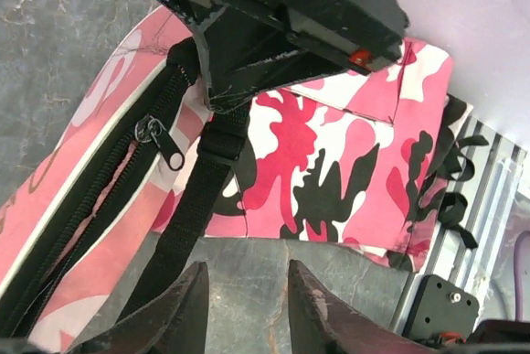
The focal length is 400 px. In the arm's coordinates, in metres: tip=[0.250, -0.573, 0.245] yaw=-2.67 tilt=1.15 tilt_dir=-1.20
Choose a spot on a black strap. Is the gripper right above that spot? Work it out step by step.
Black strap: pixel (223, 136)
Spot straight below the gripper: (193, 302)
Offset right in the picture: about -0.004 m
Offset up in the picture: about 0.073 m
Picture right, in the arm's axes = (cos(yaw), sin(yaw)) = (cos(-2.67), sin(-2.67)) = (-0.891, -0.454)
Picture up, in the arm's axes = (-sin(yaw), cos(yaw)) = (0.454, -0.891)
Move = offset right * picture right + offset up * picture up = -0.004 * (-0.891, -0.454) + 0.073 * (0.454, -0.891) = (0.037, -0.063) m
New position = tip + move = (0.250, -0.573) + (0.037, -0.063) = (0.287, -0.636) m
Distance to move = sqrt(0.037^2 + (-0.063)^2) = 0.073 m
Lined up (within 0.02 m)? 0.073 >= 0.02, so no
